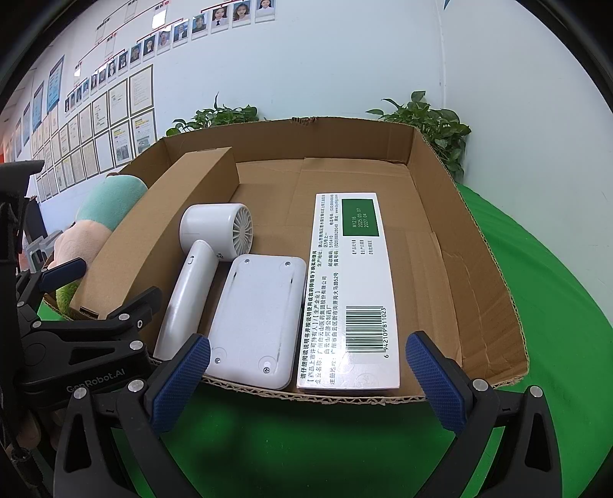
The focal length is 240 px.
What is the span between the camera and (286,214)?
0.894 feet

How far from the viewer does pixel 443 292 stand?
196 millimetres

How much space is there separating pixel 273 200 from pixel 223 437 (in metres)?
0.27

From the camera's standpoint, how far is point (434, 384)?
7.3cm

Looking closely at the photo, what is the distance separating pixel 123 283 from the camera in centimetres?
14.0

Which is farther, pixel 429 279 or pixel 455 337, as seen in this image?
pixel 429 279

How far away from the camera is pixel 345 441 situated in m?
0.12

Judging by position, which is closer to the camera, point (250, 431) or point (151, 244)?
point (250, 431)

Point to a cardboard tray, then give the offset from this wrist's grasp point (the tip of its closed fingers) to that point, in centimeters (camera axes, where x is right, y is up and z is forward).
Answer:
(440, 161), offset (15.8, 15.8, 9.6)

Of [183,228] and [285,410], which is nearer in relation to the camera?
[285,410]

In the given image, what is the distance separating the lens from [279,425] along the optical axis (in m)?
0.13

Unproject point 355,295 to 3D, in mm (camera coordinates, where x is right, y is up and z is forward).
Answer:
(31, -19, 143)

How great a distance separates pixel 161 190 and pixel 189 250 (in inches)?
3.55

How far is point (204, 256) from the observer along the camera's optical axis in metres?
0.19

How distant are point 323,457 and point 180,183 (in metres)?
0.29

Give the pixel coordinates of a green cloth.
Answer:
[536,268]

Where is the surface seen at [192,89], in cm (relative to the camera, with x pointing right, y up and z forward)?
(-67.4, 104.8, 99.8)

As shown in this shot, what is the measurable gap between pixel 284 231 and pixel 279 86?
3.745 ft

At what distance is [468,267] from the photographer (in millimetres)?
170
